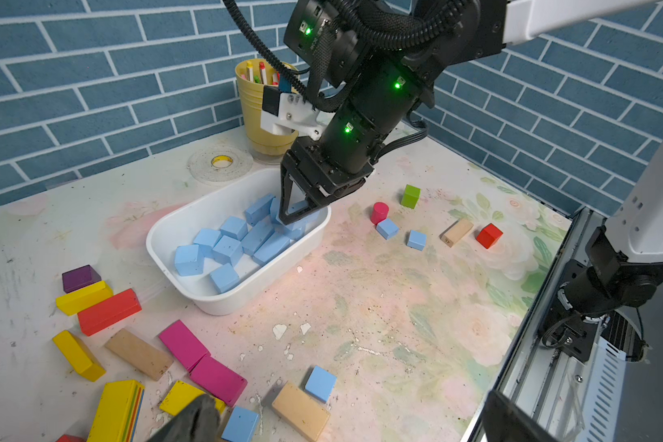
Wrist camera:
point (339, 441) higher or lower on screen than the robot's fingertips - Lower
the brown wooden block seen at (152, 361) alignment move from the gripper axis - 22.8 cm to the left; 17.2 cm down
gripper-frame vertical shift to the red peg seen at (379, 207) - 8.8 cm down
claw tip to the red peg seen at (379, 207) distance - 42.4 cm
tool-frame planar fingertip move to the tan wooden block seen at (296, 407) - 5.6 cm to the left; 19.5 cm down
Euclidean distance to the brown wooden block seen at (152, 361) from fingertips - 32.9 cm
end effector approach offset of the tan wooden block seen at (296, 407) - 12.5 cm
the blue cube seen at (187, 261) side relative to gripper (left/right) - Left
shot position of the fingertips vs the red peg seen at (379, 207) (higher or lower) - Lower
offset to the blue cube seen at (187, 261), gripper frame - 22.0 cm to the left; 10.5 cm down; 26.0 cm forward
